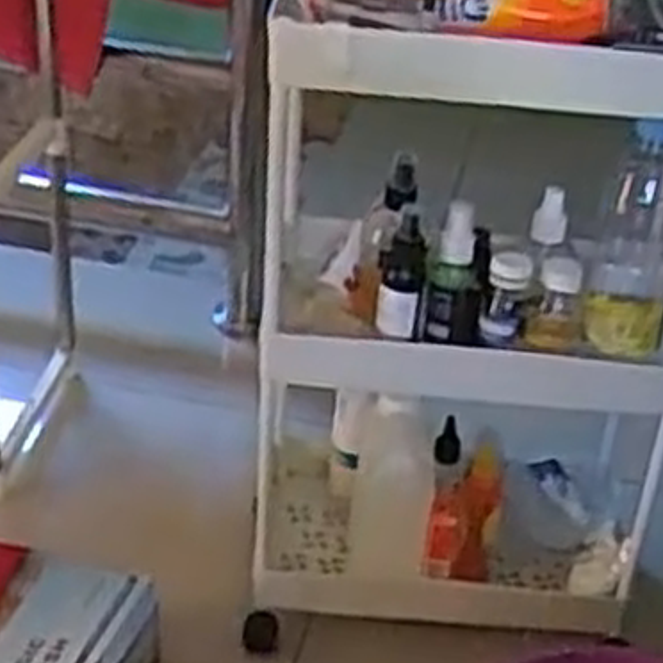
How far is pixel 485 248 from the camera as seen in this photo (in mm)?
1112

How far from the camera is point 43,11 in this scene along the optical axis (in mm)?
1535

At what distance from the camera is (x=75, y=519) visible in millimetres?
1522

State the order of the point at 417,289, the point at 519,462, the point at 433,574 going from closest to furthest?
1. the point at 417,289
2. the point at 433,574
3. the point at 519,462

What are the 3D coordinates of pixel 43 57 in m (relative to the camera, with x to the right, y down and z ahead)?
(-0.332, -0.315, 1.594)

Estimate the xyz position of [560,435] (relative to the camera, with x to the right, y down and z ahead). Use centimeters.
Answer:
(23.7, 10.8, 138.3)

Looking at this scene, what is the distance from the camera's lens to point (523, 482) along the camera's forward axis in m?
1.369

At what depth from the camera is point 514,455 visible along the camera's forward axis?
1.393 metres

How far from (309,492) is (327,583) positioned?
0.535 ft

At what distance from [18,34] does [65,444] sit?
48.0 centimetres

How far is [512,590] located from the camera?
1.262 meters

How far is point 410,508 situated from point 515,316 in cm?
25.3

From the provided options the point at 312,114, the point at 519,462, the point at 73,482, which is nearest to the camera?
the point at 519,462

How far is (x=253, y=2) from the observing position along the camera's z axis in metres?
1.606

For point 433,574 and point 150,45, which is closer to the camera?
point 433,574

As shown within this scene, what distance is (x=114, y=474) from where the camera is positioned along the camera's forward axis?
5.140 feet

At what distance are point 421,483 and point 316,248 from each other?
0.240 m

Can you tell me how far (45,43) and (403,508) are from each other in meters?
0.705

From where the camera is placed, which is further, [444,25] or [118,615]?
[118,615]

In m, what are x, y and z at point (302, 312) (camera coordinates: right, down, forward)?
(-0.026, -0.016, 1.205)

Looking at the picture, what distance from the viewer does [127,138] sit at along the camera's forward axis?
2.787 m

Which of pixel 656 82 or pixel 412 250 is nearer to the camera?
pixel 656 82

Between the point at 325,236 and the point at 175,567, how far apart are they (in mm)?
407
